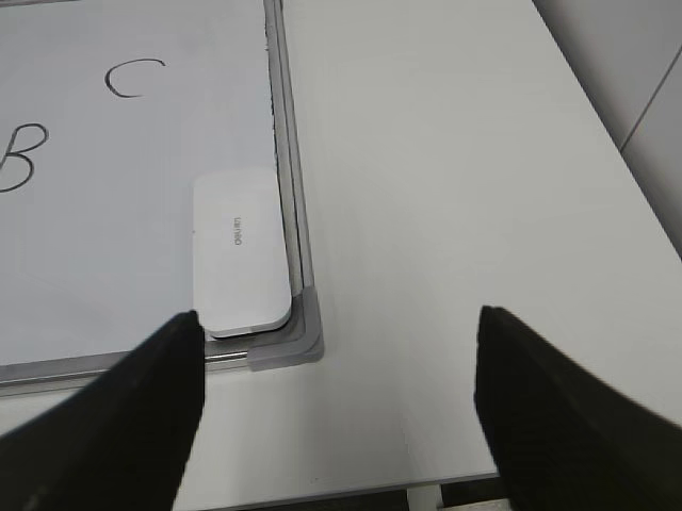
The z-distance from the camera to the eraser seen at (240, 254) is 0.362m.
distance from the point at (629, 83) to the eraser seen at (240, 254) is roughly 0.358m
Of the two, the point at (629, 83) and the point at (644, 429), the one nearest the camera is the point at (644, 429).
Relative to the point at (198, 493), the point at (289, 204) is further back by 0.113m.
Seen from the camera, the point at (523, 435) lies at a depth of 0.093m.
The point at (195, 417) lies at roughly 0.113m from the camera.
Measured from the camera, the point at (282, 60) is 0.525m away.
